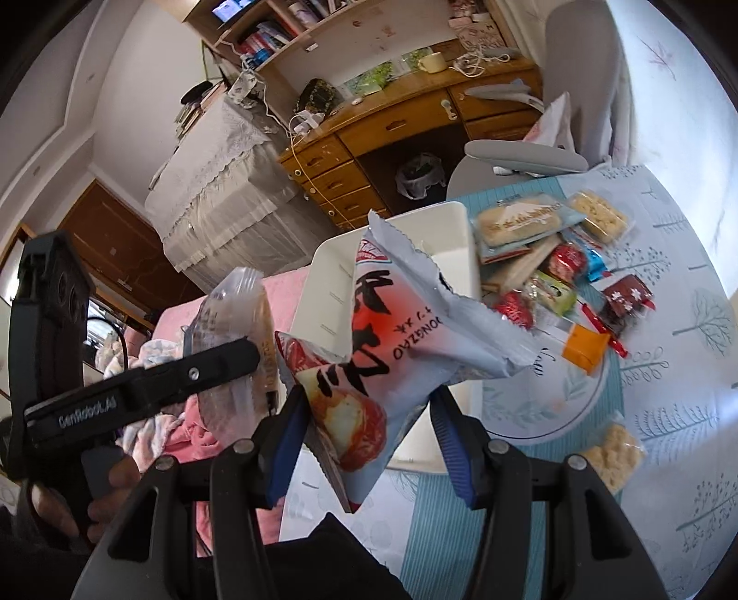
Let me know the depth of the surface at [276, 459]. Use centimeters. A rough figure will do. ~7 cm
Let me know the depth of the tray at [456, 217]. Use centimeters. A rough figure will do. ~35 cm
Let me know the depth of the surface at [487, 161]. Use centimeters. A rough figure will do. ~40 cm
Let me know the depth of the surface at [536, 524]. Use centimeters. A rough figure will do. ~18 cm
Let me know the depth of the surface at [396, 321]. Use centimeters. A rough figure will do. ~10 cm
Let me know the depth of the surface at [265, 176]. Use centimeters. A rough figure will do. ~121 cm
